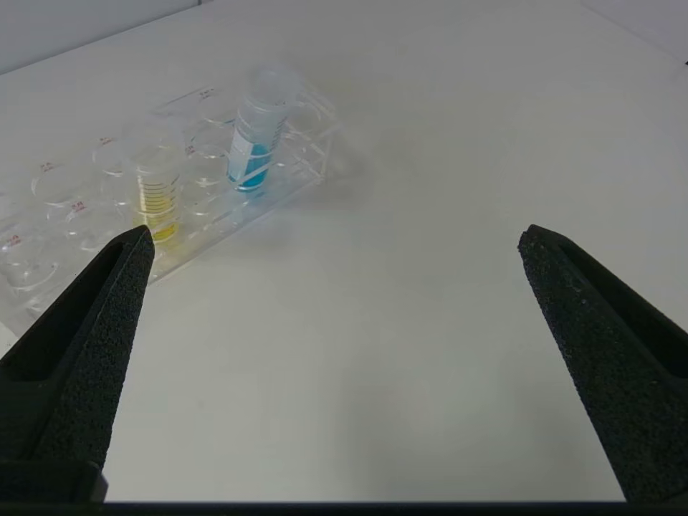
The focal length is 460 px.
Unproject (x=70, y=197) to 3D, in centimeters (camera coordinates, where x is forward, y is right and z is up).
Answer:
(33.1, -20.7, 4.6)

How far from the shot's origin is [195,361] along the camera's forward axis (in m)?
0.287

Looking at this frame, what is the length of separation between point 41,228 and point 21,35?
0.190 meters

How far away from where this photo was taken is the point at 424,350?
325 mm

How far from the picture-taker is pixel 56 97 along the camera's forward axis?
1.245ft

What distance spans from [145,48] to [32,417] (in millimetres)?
461

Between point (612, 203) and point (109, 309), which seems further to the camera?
point (612, 203)

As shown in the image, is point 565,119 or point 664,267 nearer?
point 664,267

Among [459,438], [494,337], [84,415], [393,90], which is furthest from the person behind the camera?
[393,90]

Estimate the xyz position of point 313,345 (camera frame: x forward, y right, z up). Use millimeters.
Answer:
(310, -21, -58)

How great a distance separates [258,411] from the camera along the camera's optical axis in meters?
0.279

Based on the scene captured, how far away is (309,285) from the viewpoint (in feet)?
1.093

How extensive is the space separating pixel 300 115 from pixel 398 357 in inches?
9.40

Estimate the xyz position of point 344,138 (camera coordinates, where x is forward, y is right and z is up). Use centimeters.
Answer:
(42.0, 0.0, 10.8)

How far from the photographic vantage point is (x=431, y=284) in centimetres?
35.4

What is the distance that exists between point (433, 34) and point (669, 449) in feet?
1.791

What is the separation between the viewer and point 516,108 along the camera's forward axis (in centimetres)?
49.2

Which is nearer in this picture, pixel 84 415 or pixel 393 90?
pixel 84 415

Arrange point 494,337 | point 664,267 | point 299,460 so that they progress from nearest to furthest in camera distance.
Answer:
point 299,460, point 494,337, point 664,267

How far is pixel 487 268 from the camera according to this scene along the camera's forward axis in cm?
37.3

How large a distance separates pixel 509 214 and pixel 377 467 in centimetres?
24.1

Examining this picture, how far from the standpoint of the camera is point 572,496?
0.293m
